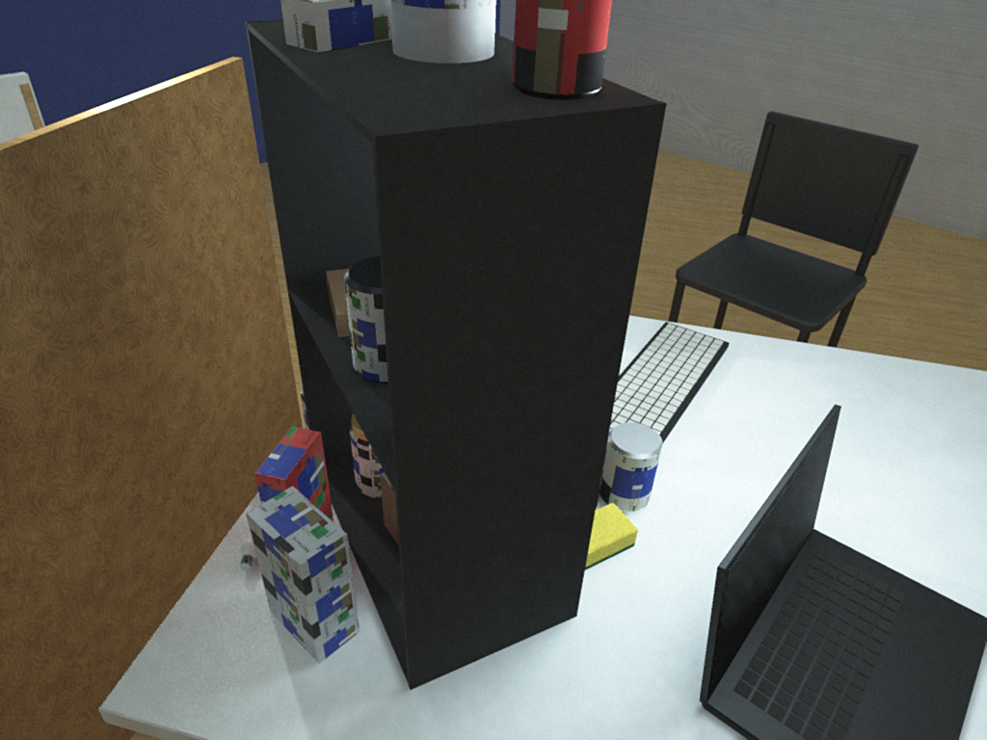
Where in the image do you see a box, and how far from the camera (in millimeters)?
(306, 571), 692 millimeters

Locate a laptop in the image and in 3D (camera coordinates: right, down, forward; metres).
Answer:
(831, 630), at (0.401, 0.310, 0.825)

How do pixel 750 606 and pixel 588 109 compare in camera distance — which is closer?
pixel 588 109

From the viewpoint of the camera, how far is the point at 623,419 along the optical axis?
3.693 ft

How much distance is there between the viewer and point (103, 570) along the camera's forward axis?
1199 mm

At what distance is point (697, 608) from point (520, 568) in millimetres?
272

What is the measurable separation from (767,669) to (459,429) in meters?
0.49

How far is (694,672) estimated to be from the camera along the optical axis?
79.0 centimetres

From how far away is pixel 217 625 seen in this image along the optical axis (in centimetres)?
81.6

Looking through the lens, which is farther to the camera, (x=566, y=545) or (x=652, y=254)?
(x=652, y=254)

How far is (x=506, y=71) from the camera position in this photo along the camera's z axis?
55.5 cm

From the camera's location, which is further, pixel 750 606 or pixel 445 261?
pixel 750 606

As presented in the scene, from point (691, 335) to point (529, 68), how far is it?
0.94 m

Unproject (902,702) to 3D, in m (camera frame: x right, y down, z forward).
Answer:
(0.445, 0.362, 0.756)

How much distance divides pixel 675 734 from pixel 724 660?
0.306 feet

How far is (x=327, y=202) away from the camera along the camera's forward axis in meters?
0.82

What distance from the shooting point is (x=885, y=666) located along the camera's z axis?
31.14 inches

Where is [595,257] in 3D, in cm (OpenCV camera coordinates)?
(7.9, -8.7, 54.1)

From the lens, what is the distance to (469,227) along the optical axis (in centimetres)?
47.3
